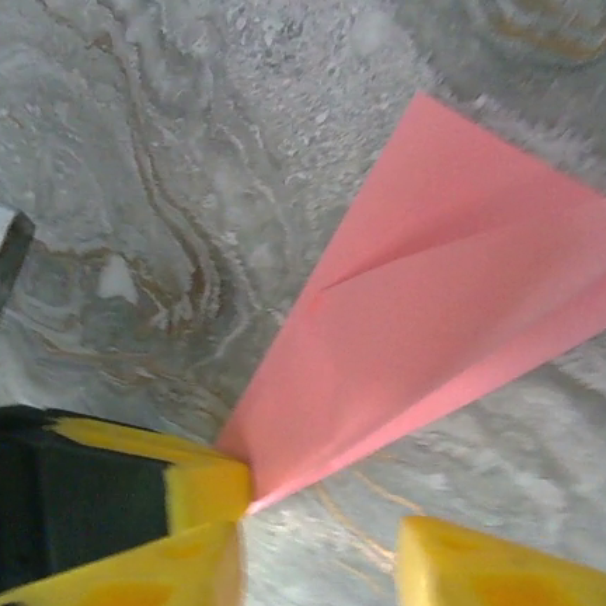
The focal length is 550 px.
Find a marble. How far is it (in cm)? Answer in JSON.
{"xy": [185, 146], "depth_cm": 19.1}
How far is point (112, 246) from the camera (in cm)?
21.2
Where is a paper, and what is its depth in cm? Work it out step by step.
Location: (473, 263)
Endpoints: (379, 158), (500, 385)
Apparent span = √((500 - 379)² + (385 - 158)²) = 257 px
Physical span ≈ 7.1 cm
Distance from the camera = focal length · physical span / apparent span = 550 · 7.1 / 257 = 15.2 cm
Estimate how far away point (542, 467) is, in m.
0.140
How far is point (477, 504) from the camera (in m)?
0.149
